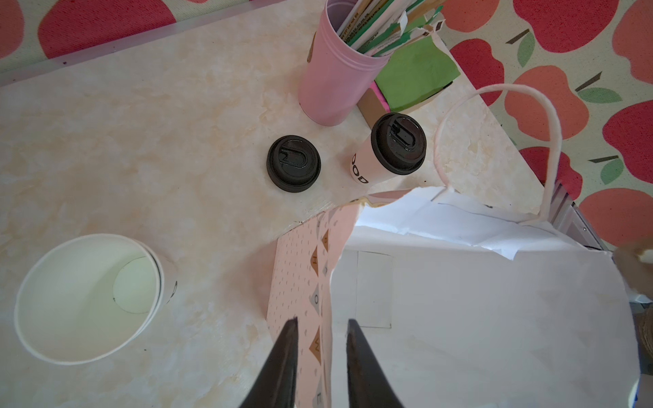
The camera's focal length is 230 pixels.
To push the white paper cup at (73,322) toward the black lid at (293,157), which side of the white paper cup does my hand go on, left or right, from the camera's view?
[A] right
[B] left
[B] left
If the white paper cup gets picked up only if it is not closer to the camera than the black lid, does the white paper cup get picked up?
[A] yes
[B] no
[B] no
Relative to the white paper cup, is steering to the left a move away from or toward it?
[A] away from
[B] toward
[B] toward
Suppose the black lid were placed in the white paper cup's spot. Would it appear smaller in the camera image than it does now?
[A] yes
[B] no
[B] no
